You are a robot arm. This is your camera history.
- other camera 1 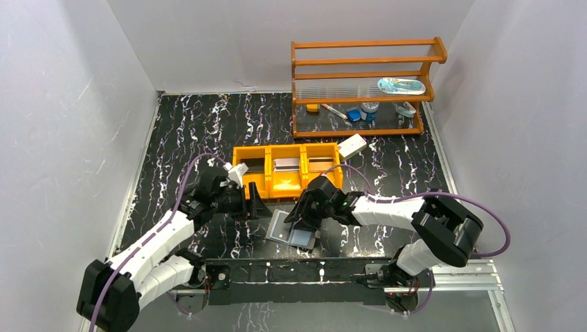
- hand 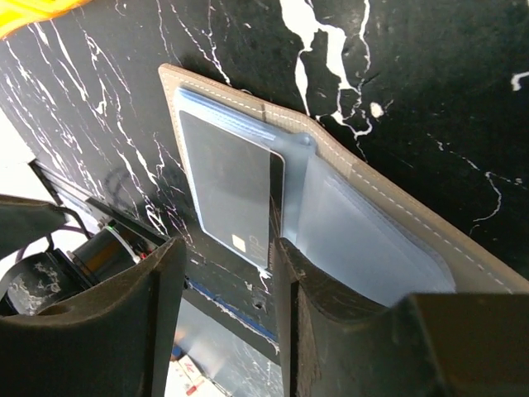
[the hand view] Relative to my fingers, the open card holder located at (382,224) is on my right.
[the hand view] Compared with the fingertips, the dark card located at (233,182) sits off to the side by 0.3 centimeters right.
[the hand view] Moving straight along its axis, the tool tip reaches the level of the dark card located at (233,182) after 2.6 centimeters.
